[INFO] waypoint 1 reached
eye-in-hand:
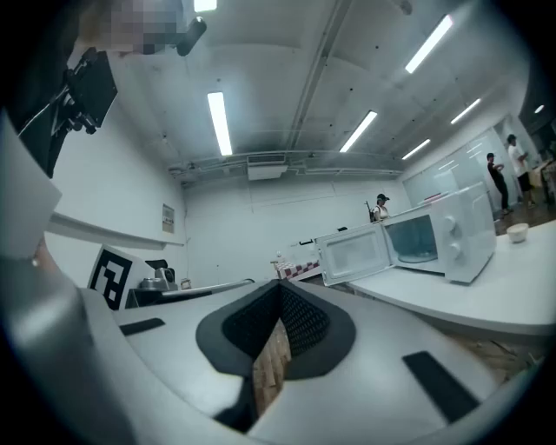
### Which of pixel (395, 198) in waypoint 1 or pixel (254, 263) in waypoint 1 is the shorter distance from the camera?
Of the two, pixel (395, 198) in waypoint 1 and pixel (254, 263) in waypoint 1, the one nearest the camera is pixel (254, 263) in waypoint 1.

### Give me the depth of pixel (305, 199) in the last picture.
Looking through the camera, pixel (305, 199) in the last picture is about 355 cm away.

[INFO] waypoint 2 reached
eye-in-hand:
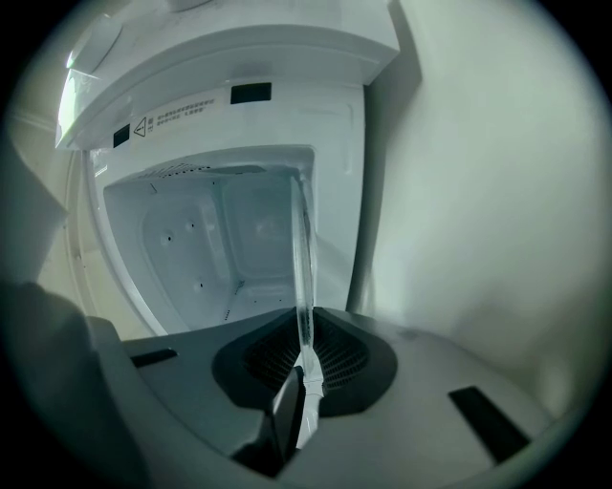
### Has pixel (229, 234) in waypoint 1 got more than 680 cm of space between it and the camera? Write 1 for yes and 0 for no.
0

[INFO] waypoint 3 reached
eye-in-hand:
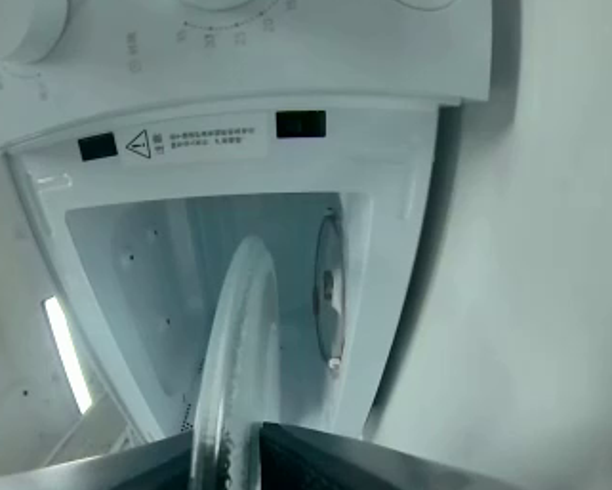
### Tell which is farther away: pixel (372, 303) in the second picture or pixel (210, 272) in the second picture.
Of pixel (372, 303) in the second picture and pixel (210, 272) in the second picture, the camera is farther from pixel (210, 272) in the second picture.

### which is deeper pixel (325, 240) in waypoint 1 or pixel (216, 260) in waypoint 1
Ranking pixel (325, 240) in waypoint 1 and pixel (216, 260) in waypoint 1 by depth, the farther comes out as pixel (216, 260) in waypoint 1.

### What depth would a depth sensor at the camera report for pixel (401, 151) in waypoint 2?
Along the camera's viewing axis, pixel (401, 151) in waypoint 2 is 7 cm out.

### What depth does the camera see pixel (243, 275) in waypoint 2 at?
Along the camera's viewing axis, pixel (243, 275) in waypoint 2 is 38 cm out.

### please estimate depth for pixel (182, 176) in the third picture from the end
The camera is separated from pixel (182, 176) in the third picture from the end by 276 cm.

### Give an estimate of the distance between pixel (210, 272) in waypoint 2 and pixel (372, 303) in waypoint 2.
Measured point to point, pixel (210, 272) in waypoint 2 and pixel (372, 303) in waypoint 2 are 31 cm apart.

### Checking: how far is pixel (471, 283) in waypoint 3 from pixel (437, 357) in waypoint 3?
Pixel (437, 357) in waypoint 3 lies at a distance from pixel (471, 283) in waypoint 3 of about 6 cm.

